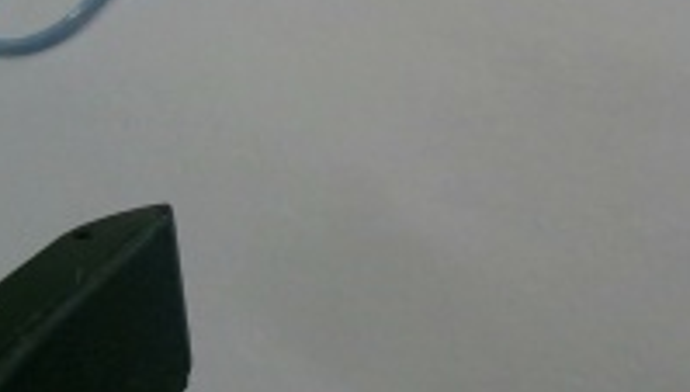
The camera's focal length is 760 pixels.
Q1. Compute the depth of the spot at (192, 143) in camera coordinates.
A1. 23.7 cm

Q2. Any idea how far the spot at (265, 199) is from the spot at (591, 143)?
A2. 9.5 cm

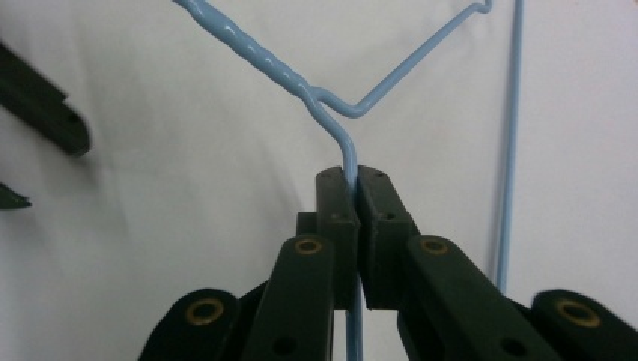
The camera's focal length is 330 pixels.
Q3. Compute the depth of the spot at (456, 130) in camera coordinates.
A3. 17.7 cm

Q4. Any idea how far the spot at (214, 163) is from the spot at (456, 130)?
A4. 12.7 cm

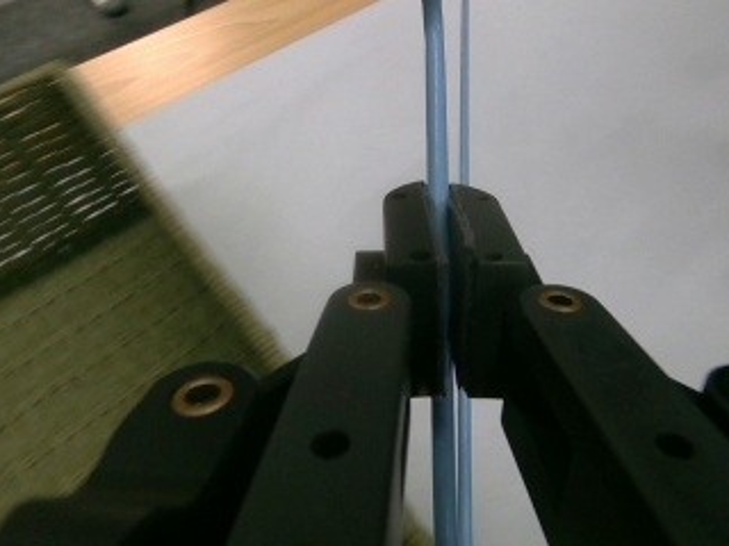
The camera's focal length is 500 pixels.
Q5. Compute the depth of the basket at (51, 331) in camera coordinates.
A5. 31.2 cm

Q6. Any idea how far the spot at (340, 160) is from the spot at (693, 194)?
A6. 28.0 cm

